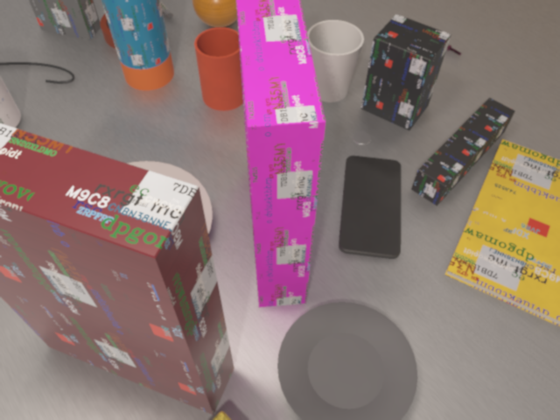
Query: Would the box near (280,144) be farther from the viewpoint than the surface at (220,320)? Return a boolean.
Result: False
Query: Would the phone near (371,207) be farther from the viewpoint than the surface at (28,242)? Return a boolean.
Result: True
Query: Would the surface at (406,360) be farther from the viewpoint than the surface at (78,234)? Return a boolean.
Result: True
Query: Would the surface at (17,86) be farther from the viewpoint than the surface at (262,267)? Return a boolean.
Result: True
